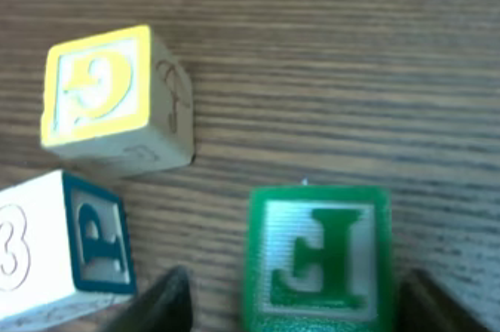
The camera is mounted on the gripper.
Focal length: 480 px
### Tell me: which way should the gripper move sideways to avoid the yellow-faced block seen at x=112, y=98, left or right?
right

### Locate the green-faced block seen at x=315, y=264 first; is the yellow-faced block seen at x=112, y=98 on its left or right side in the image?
left

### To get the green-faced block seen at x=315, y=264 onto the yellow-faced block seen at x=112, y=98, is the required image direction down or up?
up

